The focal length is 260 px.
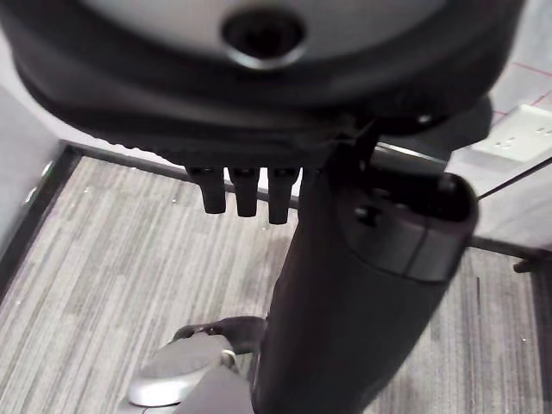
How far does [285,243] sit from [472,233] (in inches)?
23.38

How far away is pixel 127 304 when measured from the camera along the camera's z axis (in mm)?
590

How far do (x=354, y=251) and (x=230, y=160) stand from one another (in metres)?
0.04

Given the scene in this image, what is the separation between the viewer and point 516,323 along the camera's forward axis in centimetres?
60.9

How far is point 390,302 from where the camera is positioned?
7.0 cm

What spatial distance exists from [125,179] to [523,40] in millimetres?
786

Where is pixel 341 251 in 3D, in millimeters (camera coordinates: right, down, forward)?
(17, 10, 67)

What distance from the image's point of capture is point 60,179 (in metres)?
0.67

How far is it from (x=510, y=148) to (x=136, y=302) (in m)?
0.74

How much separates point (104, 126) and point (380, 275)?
0.241ft

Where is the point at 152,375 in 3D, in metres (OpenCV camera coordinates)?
(-0.123, 0.160, 0.257)

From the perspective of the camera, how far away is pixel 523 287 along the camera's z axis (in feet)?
2.10

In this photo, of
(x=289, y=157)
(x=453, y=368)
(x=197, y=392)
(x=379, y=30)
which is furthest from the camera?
(x=453, y=368)

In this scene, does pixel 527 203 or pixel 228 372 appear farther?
pixel 527 203

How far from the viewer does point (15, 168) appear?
0.57 metres

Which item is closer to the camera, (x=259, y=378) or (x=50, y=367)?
(x=259, y=378)

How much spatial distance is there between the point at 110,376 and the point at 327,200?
0.68 metres

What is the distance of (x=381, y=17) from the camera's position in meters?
0.04

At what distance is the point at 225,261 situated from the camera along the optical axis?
0.63m

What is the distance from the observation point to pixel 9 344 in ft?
1.81

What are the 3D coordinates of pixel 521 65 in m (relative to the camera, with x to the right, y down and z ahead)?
(0.243, -0.148, 0.254)

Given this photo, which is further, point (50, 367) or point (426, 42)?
point (50, 367)

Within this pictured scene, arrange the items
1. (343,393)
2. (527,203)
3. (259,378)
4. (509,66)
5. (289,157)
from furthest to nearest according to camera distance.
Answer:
(527,203)
(509,66)
(259,378)
(343,393)
(289,157)
